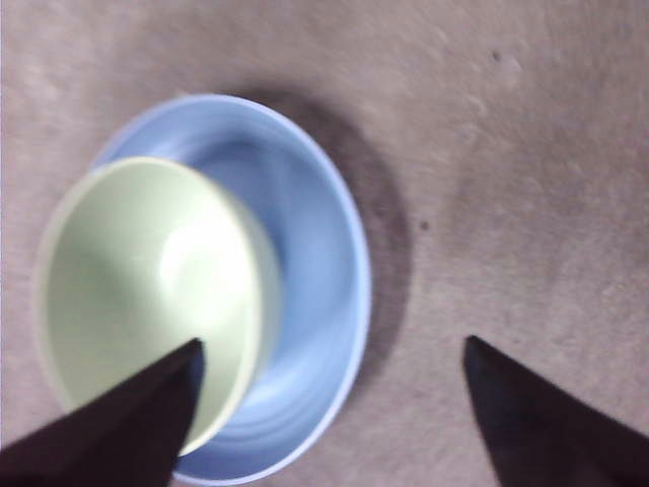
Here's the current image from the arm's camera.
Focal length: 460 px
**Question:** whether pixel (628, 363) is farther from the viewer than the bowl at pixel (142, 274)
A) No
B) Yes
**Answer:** A)

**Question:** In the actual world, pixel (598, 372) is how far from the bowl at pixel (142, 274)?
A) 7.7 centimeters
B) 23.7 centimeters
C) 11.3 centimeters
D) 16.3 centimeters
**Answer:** B)

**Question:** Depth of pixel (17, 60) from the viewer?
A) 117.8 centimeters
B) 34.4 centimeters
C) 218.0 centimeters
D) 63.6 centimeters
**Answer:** B)

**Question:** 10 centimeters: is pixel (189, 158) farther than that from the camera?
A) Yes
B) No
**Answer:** A)

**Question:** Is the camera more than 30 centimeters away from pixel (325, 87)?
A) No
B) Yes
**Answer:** A)

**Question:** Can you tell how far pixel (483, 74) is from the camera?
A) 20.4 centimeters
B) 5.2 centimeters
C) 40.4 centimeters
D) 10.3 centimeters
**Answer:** A)

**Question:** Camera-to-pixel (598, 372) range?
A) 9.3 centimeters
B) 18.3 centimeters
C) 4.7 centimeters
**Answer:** B)

